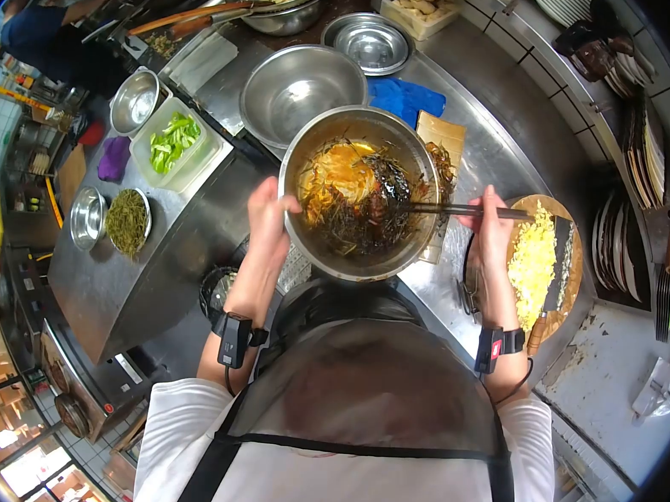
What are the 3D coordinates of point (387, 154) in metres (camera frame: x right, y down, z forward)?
(0.098, -0.176, 0.451)

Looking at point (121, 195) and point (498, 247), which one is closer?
point (498, 247)

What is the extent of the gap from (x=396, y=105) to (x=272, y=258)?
0.457 m

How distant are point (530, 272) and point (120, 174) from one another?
3.664 ft

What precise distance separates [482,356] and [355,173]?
1.194 ft

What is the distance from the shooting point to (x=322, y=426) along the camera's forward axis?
17.6 centimetres

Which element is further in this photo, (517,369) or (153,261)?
(153,261)

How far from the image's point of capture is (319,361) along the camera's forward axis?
25.1 centimetres

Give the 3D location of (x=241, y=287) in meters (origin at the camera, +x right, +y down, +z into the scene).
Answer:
(-0.121, 0.048, 0.326)

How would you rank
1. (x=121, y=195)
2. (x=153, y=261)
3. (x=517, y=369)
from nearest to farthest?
(x=517, y=369), (x=121, y=195), (x=153, y=261)

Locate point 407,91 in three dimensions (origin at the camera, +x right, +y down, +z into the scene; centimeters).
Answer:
(18.3, -38.9, 54.0)

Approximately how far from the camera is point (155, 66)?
0.532 m

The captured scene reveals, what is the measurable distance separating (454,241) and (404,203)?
0.208 metres

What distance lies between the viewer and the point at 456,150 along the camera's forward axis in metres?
0.531

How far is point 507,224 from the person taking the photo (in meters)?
0.313

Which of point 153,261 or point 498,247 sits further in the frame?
point 153,261

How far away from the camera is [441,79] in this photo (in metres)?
0.543

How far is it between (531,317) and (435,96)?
578 millimetres

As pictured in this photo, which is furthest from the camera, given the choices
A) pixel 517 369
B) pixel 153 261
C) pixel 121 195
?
pixel 153 261

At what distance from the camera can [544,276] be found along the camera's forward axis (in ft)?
1.449

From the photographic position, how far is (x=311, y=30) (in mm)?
529

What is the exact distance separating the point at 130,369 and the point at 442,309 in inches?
64.96

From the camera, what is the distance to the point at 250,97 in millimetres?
493
